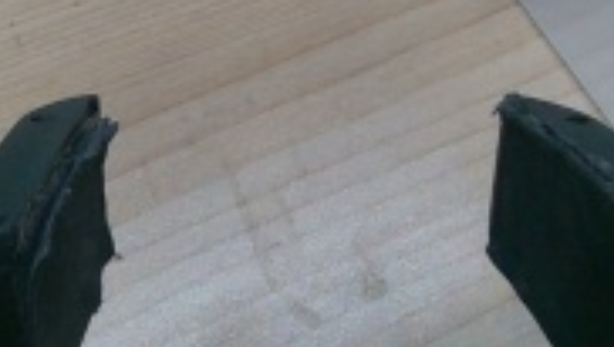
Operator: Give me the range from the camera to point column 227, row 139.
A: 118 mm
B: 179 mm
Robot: B
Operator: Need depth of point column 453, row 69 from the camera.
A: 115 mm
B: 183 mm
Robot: B
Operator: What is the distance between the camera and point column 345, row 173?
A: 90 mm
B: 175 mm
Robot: B
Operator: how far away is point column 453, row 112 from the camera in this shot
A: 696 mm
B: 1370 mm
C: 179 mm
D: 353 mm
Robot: C
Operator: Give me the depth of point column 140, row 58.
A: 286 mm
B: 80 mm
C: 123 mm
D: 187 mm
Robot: D
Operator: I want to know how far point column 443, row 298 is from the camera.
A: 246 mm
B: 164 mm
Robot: B
